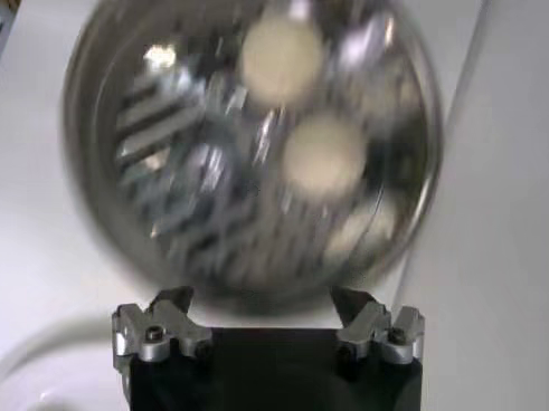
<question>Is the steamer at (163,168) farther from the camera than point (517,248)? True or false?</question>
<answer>False.</answer>
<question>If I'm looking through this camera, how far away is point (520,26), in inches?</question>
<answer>About 23.0 inches.</answer>
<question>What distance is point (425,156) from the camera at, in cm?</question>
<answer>About 30.5 centimeters.</answer>
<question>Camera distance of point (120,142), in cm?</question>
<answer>About 31.2 centimeters.</answer>
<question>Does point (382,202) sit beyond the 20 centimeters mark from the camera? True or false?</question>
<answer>True.</answer>
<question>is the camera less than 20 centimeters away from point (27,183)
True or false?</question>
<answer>False.</answer>
